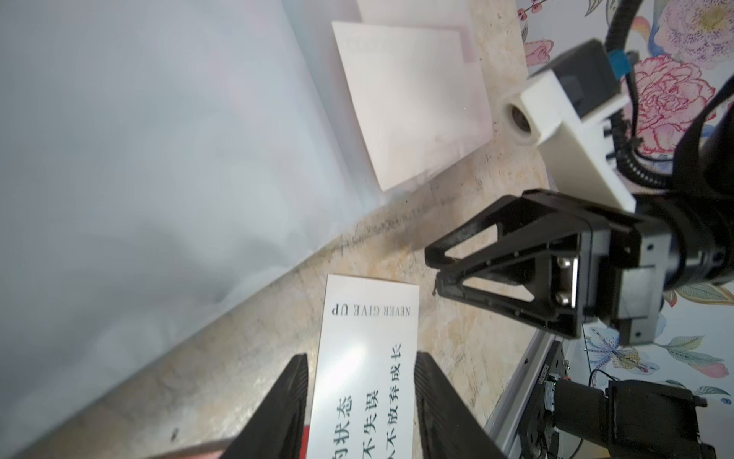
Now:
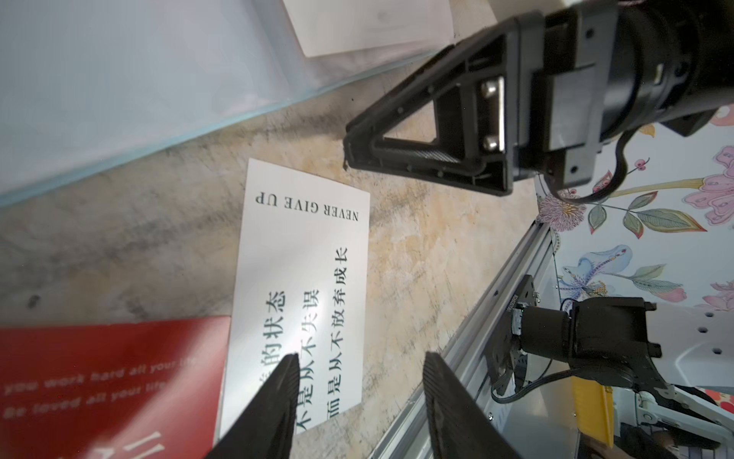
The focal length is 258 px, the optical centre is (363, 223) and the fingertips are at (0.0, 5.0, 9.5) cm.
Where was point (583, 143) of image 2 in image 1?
[646, 316]
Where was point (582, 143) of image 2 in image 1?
[644, 316]
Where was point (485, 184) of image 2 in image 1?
[556, 327]
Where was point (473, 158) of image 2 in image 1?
[543, 300]
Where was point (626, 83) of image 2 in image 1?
[674, 258]
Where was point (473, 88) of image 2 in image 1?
[549, 257]
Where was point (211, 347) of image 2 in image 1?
out of view
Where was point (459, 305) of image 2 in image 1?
[494, 384]
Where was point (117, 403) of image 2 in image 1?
out of view
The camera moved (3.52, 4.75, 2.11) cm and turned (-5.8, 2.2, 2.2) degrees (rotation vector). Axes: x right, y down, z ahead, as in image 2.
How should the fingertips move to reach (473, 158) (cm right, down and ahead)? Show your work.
In image 1: (543, 300)
Lens distortion: small
With the camera's turn undone = (543, 300) rotated by (5.8, -2.2, -2.2) degrees = (527, 264)
Shift in y = 264 − 158 = 106 px
Pixels from centre = 264 − 223 = 41 px
Depth = (focal length × move down − pixels from centre × move ahead) / shift = (258 × 4.75 − 41 × 2.11) / 106 = (1225.5 − 86.51) / 106 = 1138.99 / 106 = 10.7 cm
Right of the camera = (x − centre x) × depth / focal length = (473 − 363) × 10.7 / 258 = 4.6 cm
Down from the camera = (y − centre y) × depth / focal length = (158 − 223) × 10.7 / 258 = -2.7 cm
From the fingertips = (right, down, depth) − fingertips = (4.6, -2.7, 10.7) − (0.0, 5.0, 9.5) = (4.6, -7.7, 1.2) cm
Would closing now pinch that exact spot? no
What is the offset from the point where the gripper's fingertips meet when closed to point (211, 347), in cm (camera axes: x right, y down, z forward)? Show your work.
In image 1: out of view, so can't triangulate
Estimated depth ≈ 12.3 cm
Right of the camera ≈ -7.3 cm
Down from the camera ≈ 5.5 cm
From the fingertips = (right, down, depth) − fingertips = (-7.3, 5.5, 12.3) − (0.0, 5.0, 9.5) = (-7.3, 0.5, 2.8) cm
Would closing now pinch that exact spot? no
